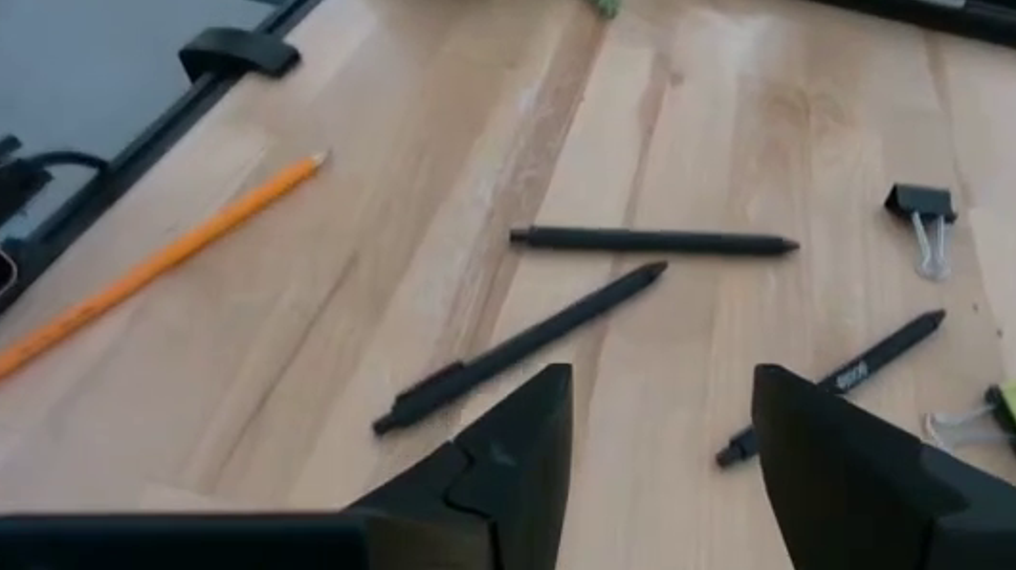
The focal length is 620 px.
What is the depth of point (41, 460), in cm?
21.0
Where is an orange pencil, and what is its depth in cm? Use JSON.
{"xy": [240, 211], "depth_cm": 28.1}
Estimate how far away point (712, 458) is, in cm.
24.4
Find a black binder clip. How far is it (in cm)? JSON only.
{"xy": [919, 203], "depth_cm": 33.5}
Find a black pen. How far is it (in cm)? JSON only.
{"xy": [442, 387], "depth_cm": 24.0}
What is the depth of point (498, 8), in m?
0.424
